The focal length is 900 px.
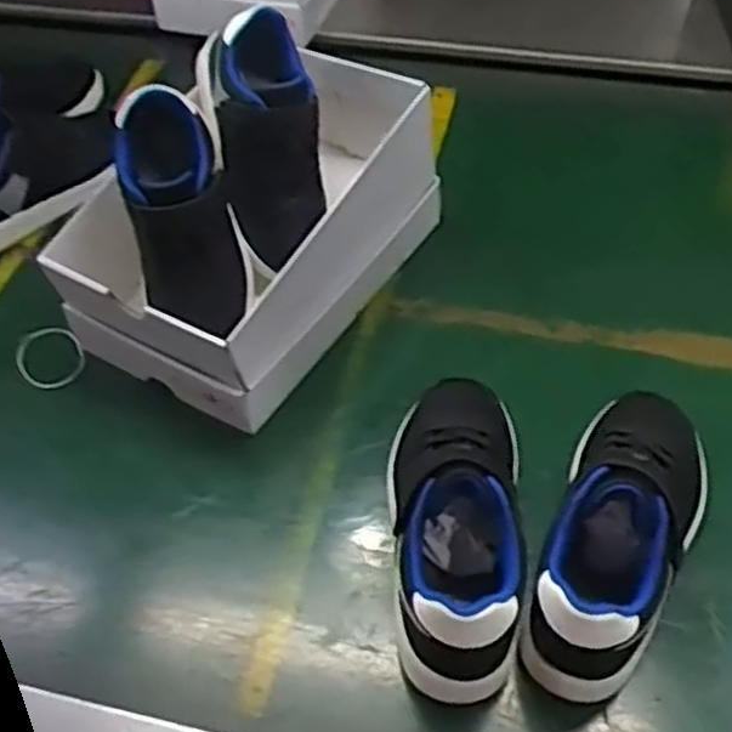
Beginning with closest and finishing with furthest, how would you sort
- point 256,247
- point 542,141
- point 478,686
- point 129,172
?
point 478,686, point 129,172, point 256,247, point 542,141

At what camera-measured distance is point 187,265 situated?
61.1 cm

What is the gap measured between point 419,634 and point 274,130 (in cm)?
37.9

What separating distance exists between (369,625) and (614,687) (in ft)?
0.494

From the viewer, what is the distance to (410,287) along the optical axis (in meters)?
0.812

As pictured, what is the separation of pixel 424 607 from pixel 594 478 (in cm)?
12.6

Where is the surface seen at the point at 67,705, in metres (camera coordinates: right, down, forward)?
(-0.171, 0.195, 0.521)

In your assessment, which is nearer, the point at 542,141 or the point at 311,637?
the point at 311,637

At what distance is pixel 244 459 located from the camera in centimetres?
66.9

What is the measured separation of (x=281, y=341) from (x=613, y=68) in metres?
0.535

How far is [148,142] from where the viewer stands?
2.114 feet

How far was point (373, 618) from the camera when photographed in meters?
0.575

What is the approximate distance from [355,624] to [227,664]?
8.2 cm

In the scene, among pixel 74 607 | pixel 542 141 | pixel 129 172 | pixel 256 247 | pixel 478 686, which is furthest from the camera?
pixel 542 141

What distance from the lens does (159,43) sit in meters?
1.085

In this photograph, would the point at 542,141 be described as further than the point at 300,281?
Yes

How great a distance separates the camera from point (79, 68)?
3.262 feet

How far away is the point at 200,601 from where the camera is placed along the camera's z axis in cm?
58.7

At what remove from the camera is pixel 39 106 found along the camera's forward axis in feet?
2.918

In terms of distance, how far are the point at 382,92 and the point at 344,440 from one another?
294 millimetres

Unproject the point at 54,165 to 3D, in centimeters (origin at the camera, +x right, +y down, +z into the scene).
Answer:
(-29.3, -18.8, 84.1)

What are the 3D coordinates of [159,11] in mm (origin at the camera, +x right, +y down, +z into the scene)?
(-244, -419, 1053)

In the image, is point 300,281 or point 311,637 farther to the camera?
point 300,281
